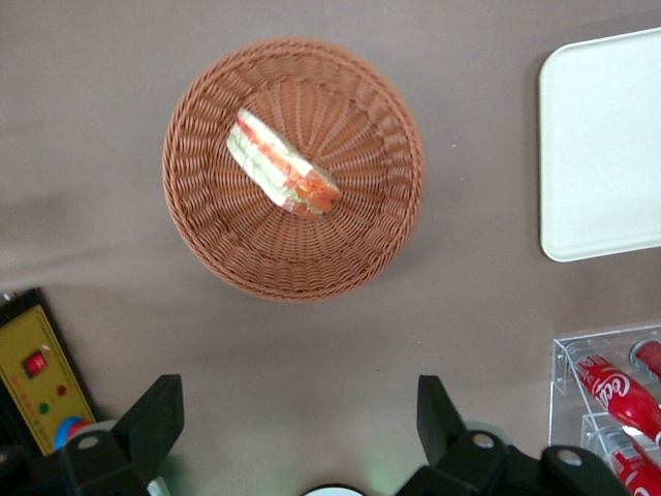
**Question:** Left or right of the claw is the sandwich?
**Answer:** Left, judging by the image.

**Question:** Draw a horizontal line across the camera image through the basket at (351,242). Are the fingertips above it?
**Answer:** No.

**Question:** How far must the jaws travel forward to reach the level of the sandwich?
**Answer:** 9.6 inches in the pointing direction.

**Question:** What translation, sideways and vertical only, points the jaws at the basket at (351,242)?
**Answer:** 1.5 inches right and 0.3 inches up, then it's aligned.

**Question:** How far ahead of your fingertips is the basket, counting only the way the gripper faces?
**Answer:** 14.1 inches along the approach axis.

